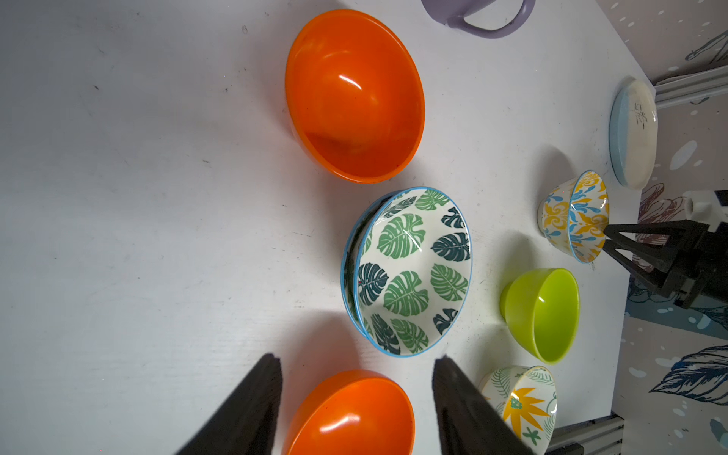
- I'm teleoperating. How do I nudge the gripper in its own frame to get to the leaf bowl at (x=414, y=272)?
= right: 52 millimetres, down: 62 millimetres, forward: 136 millimetres
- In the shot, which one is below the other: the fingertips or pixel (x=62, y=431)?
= pixel (x=62, y=431)
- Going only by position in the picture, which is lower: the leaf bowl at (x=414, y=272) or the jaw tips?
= the jaw tips
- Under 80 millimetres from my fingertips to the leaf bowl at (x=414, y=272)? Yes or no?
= no
